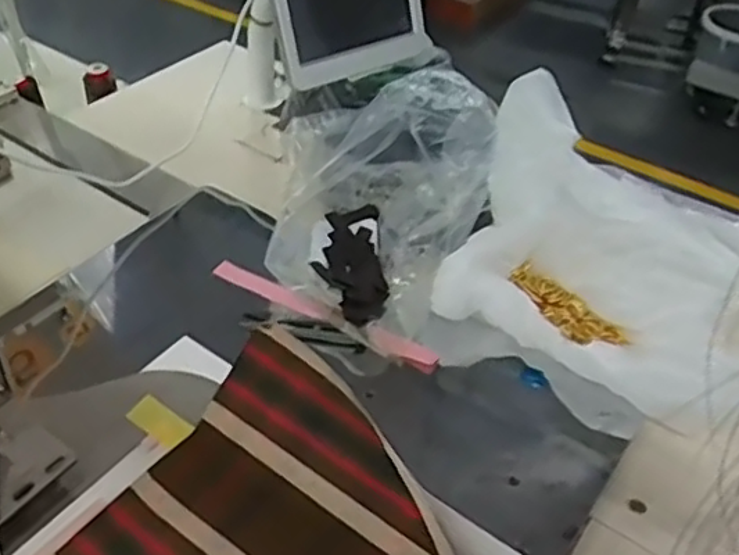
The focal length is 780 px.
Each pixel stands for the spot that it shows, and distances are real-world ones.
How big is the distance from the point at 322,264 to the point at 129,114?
0.420 m

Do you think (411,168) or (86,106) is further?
(86,106)

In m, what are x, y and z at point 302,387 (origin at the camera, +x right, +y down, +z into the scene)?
(-0.045, 0.075, 0.526)

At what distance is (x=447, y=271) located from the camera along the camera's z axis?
63.9 cm

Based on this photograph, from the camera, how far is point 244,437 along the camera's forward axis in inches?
20.86

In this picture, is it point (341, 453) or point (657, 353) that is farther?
point (657, 353)

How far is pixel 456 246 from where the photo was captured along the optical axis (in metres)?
0.656

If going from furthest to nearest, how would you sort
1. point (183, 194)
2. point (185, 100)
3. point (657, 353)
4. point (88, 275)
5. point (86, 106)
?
1. point (88, 275)
2. point (86, 106)
3. point (185, 100)
4. point (183, 194)
5. point (657, 353)

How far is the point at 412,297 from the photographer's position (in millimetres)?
630

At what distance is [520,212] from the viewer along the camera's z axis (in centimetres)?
68.1

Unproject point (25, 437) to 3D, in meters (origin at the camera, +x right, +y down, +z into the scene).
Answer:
(-0.231, 0.108, 0.509)

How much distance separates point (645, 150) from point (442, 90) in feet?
7.687

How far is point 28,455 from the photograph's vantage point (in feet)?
1.624

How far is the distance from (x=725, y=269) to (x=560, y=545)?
30.3 centimetres

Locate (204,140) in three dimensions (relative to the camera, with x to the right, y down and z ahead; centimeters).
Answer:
(-17.9, -14.8, 83.4)

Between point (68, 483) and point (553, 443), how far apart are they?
339 mm

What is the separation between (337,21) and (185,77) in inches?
10.47

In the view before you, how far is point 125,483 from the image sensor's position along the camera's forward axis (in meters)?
0.503

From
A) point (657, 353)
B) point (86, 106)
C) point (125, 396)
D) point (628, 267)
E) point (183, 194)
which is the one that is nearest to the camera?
point (125, 396)

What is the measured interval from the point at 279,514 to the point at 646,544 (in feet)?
0.825

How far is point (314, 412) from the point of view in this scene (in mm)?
521

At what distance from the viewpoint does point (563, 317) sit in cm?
67.7
